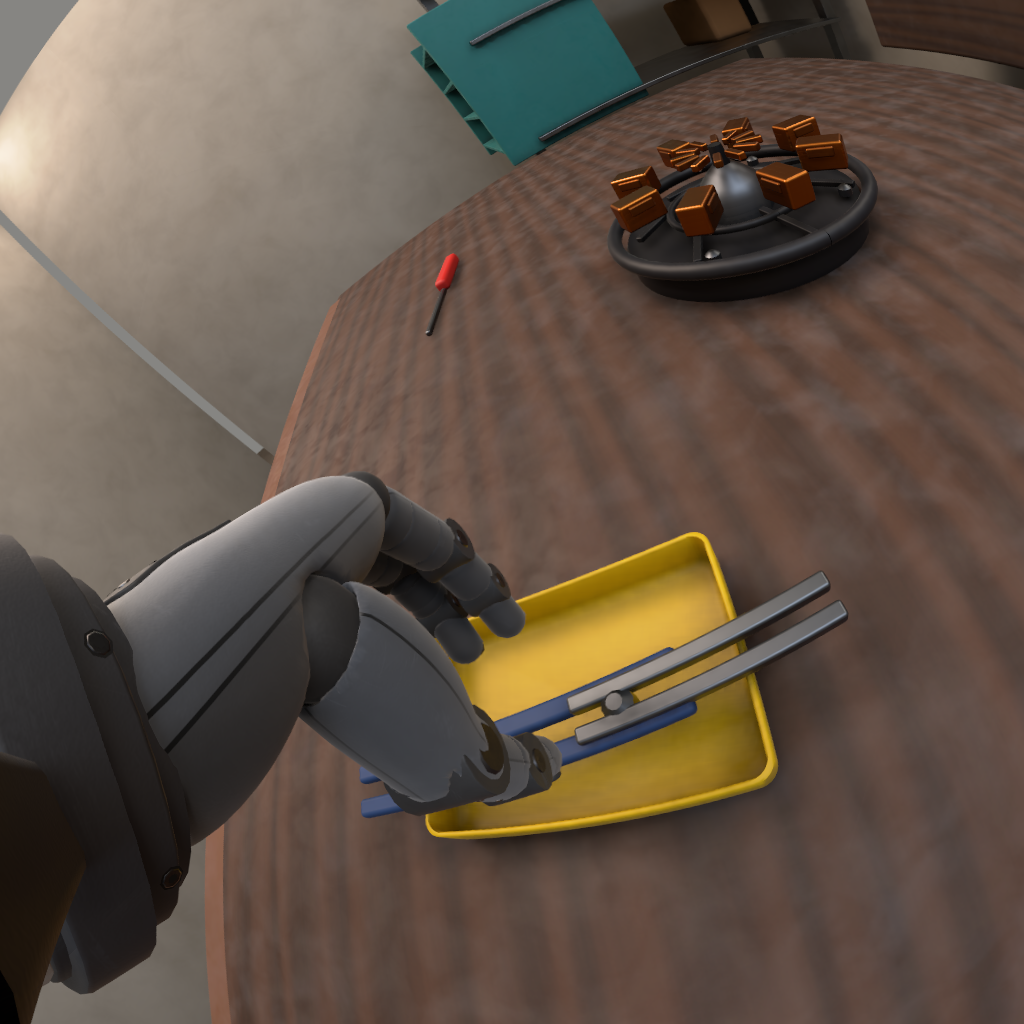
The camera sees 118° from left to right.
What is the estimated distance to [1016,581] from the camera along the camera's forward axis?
0.488 ft

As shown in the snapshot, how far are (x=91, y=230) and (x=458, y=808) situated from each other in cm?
271.3

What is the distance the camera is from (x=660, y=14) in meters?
1.274

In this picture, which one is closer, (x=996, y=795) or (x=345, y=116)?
(x=996, y=795)

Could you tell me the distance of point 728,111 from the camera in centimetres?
65.6

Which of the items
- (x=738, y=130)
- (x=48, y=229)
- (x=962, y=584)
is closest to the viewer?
(x=962, y=584)

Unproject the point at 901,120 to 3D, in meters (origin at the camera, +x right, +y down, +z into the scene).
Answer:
(0.536, -0.539, 0.376)

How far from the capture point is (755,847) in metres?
0.166

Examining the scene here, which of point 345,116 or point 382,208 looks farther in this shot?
point 382,208

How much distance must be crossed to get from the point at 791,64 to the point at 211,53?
6.766 feet

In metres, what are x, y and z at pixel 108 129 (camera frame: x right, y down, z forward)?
(-1.743, -1.652, 1.167)

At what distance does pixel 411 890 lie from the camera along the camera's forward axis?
0.775ft

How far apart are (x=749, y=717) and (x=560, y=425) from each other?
26.9cm

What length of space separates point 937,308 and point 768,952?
404mm

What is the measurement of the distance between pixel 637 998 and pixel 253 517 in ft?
0.832

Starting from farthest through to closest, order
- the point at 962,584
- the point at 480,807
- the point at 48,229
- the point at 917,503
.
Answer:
the point at 48,229
the point at 480,807
the point at 917,503
the point at 962,584

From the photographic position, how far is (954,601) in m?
0.167

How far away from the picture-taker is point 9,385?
4.084 feet

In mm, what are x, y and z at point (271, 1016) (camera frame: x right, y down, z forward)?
(-186, 390, 207)

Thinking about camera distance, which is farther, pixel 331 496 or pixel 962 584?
pixel 962 584

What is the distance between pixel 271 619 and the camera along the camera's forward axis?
0.222 ft

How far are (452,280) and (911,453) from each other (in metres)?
0.741

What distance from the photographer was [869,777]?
0.154m
